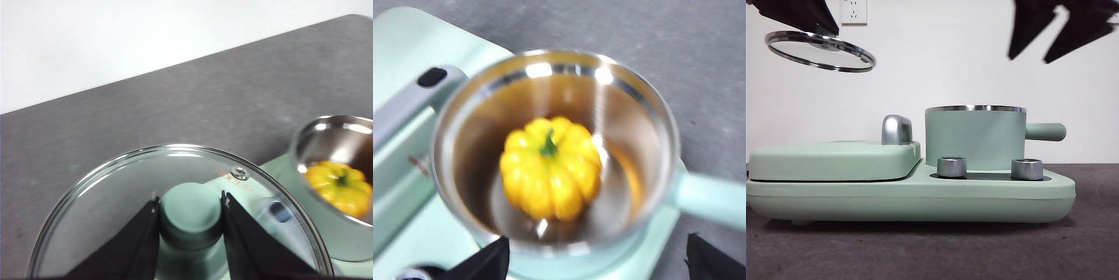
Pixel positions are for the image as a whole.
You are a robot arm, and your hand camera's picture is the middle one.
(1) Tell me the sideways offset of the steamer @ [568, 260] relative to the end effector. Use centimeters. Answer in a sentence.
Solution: The sideways correction needed to align the end effector with the steamer @ [568, 260] is 1.7 cm left.
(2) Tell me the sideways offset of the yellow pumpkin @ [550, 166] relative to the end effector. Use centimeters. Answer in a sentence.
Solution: The sideways correction needed to align the end effector with the yellow pumpkin @ [550, 166] is 3.4 cm left.
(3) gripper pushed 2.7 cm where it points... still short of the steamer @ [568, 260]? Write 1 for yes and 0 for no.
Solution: 1
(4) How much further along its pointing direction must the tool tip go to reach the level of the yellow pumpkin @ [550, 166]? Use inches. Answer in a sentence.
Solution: In the pointing direction, the distance still to close between the jaws and the yellow pumpkin @ [550, 166] is 5.0 in.
